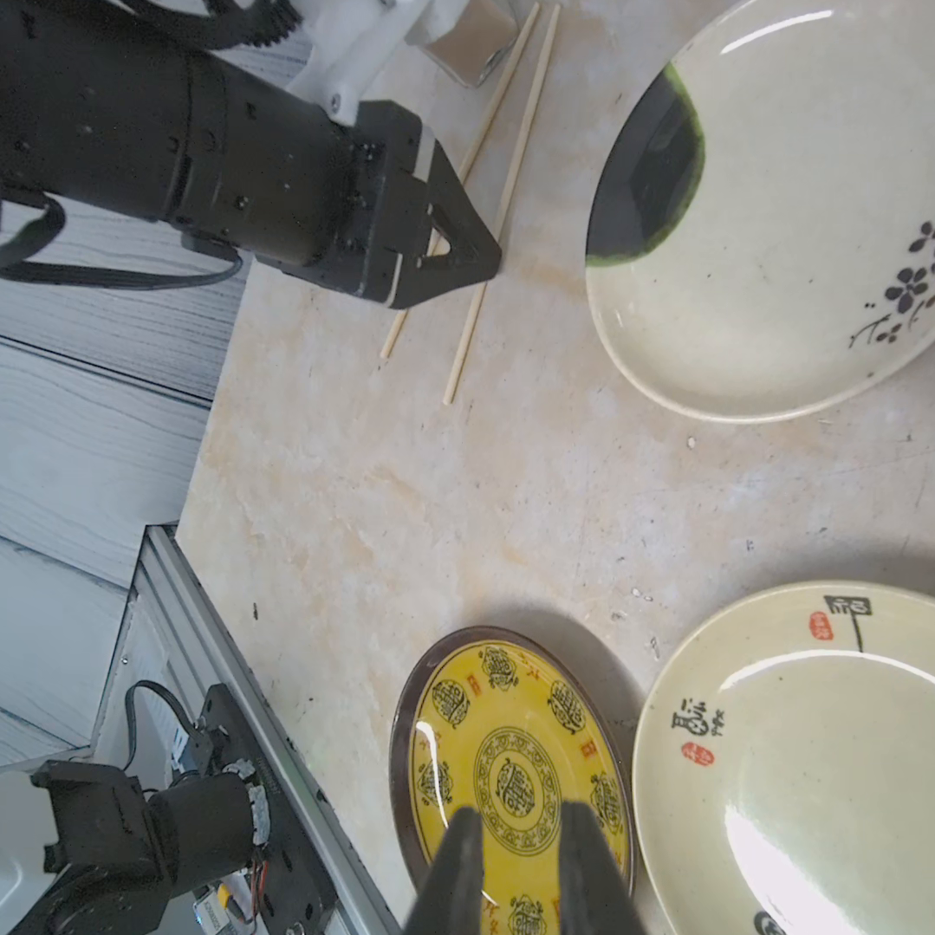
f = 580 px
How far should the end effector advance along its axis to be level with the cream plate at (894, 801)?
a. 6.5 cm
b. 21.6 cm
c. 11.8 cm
a
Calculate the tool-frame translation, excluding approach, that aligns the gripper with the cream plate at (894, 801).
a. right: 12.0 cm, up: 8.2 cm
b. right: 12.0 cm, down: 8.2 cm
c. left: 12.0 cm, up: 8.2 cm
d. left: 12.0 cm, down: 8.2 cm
b
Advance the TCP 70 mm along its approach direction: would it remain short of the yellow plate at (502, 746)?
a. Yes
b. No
a
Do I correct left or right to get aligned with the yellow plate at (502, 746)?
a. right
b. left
b
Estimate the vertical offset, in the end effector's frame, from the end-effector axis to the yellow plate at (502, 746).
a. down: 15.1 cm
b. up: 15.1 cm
a
